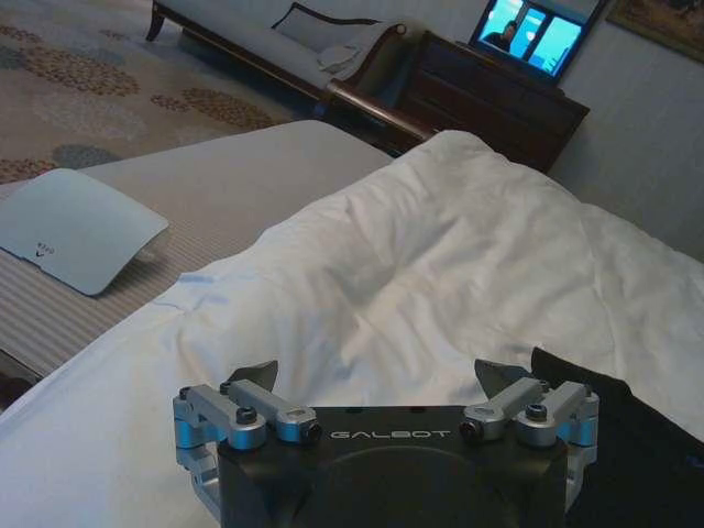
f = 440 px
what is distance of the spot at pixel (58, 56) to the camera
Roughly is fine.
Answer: 2.3 m
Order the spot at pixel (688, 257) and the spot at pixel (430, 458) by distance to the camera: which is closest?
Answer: The spot at pixel (430, 458)
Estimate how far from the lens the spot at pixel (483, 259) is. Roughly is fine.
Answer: 0.7 m
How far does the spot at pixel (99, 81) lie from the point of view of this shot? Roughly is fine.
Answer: 2.2 m
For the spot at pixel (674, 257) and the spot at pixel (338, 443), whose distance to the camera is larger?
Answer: The spot at pixel (674, 257)
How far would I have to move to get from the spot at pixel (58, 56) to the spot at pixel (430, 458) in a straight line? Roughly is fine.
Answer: 2.9 m
